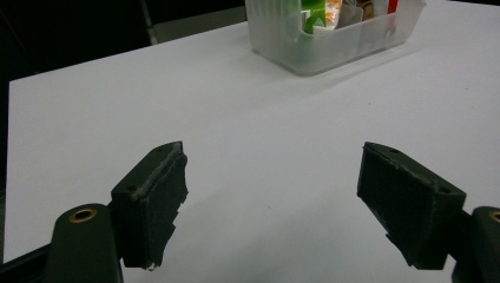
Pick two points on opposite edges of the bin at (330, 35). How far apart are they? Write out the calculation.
Real span ≈ 22.7 cm
Edge pixels: (250, 38), (407, 38)
Span in pixels = 407 − 250 = 157 px
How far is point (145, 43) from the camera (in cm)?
151.5
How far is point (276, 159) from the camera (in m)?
0.20
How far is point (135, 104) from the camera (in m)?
0.28
